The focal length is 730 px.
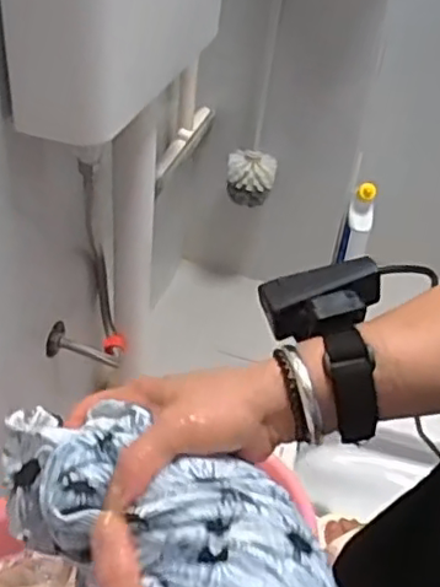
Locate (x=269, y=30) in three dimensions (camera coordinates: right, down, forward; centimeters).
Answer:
(7.9, -41.9, 115.3)

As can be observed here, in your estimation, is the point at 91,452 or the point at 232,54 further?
the point at 232,54

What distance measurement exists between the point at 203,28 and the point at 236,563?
0.68m

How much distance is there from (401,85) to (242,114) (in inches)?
11.14

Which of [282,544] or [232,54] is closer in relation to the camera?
[282,544]

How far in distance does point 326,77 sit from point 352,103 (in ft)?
0.25

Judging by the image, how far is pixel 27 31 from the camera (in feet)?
2.65

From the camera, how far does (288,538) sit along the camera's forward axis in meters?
0.36

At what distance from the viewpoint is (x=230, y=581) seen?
330mm

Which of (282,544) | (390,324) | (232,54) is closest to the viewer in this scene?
(282,544)

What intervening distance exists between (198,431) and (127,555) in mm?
78

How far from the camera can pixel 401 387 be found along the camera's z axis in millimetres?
406

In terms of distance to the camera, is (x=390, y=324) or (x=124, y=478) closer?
(x=124, y=478)

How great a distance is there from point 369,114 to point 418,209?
0.23m

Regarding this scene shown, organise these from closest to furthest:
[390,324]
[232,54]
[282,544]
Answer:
1. [282,544]
2. [390,324]
3. [232,54]

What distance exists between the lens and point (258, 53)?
1.19 m

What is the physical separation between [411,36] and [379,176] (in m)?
0.30

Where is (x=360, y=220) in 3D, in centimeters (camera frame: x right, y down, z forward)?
(24.4, -12.8, 127.0)

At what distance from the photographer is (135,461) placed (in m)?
0.37

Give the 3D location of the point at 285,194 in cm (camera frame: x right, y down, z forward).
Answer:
(12.8, -19.3, 141.8)

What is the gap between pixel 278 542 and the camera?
35.5 cm

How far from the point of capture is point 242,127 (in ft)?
4.28

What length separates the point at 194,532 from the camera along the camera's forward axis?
359 mm
